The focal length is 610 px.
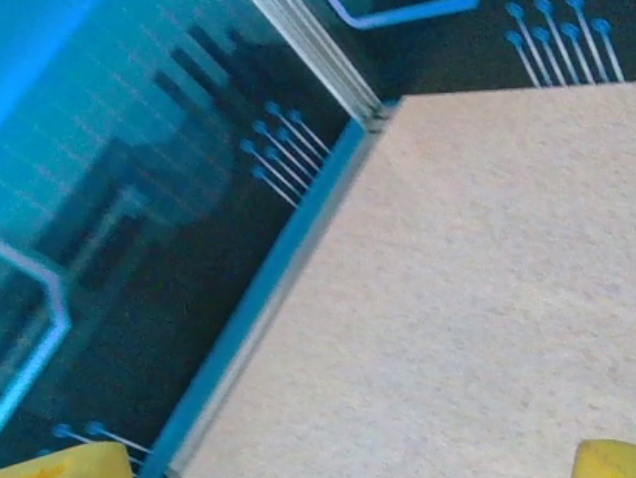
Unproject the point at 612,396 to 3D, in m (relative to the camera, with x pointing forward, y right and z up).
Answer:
(0.512, 0.255, -0.137)

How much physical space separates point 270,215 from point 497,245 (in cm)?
38.9

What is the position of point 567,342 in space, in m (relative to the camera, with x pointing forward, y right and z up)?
(0.565, 0.237, -0.099)

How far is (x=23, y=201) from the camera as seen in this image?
0.726 m

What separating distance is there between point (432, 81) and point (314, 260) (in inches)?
12.60

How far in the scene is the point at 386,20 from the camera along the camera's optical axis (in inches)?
33.00

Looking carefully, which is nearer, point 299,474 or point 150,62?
point 299,474

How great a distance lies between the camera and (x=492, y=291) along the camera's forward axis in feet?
2.136

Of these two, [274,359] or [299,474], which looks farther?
[274,359]

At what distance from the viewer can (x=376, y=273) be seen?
77.8 centimetres

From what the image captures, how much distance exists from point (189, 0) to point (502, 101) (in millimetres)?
443

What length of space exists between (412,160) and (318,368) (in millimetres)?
326

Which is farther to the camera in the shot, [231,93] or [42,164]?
[231,93]

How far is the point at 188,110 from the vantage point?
0.842 meters

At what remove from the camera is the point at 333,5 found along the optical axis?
87.0cm

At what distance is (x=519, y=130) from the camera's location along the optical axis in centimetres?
76.5

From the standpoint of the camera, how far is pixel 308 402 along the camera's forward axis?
0.726 metres

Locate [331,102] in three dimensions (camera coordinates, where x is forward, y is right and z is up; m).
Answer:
(1.000, 0.024, 0.224)

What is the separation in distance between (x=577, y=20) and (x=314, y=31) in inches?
15.74

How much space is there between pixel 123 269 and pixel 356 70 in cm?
47.7

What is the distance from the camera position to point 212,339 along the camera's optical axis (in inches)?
35.82

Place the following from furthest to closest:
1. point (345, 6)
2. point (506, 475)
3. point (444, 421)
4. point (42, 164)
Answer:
point (345, 6), point (42, 164), point (444, 421), point (506, 475)

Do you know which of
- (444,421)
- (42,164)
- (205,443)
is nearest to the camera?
(444,421)
